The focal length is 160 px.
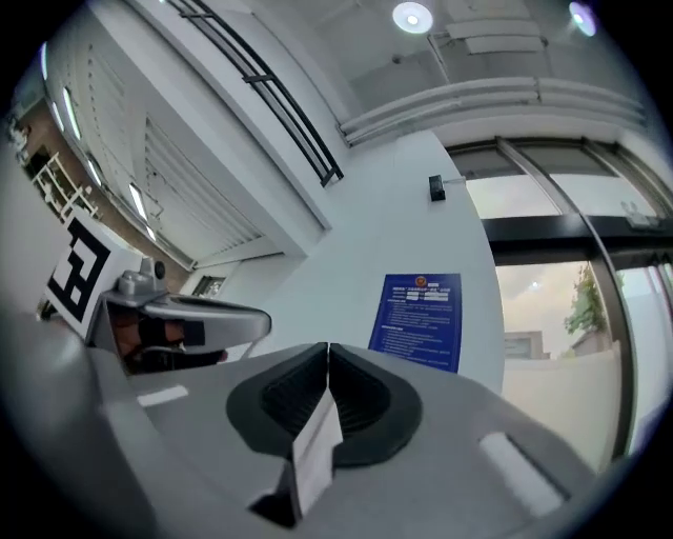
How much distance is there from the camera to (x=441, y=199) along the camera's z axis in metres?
0.757

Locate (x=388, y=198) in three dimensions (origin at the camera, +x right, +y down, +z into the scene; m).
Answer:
(0.382, -0.483, 1.044)

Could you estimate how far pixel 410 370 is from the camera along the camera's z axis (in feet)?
0.221

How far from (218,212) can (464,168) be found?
323.7 centimetres

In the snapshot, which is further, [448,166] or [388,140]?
[388,140]

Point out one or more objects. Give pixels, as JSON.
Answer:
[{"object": "cloth strip", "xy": [317, 454]}]

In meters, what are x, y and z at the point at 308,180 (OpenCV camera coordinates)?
(-0.180, -0.596, 1.015)

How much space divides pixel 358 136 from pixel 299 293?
2634 mm

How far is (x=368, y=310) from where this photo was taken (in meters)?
0.621

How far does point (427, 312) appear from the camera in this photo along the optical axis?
49.1 centimetres

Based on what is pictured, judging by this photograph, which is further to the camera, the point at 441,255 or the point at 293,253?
the point at 293,253

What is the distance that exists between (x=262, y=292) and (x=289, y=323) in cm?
50.2

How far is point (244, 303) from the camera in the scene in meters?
1.226

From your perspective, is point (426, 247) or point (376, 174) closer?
point (426, 247)

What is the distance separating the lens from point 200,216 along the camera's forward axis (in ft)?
5.695

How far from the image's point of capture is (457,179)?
2.551 feet

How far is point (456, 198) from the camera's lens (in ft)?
2.335

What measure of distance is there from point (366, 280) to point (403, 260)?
0.190m
